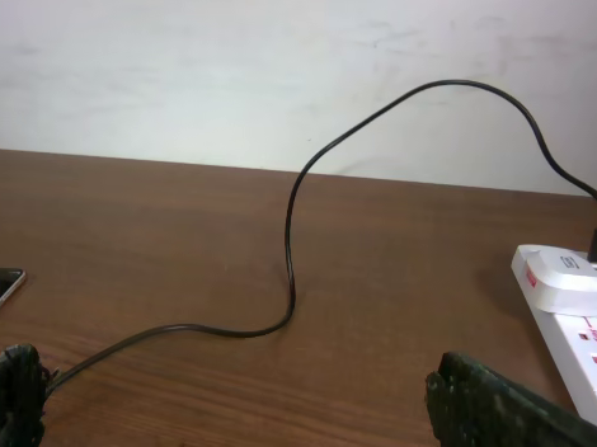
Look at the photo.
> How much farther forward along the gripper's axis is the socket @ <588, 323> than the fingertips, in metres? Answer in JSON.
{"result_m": 0.172}
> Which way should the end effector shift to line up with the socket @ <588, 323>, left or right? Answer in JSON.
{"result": "right"}
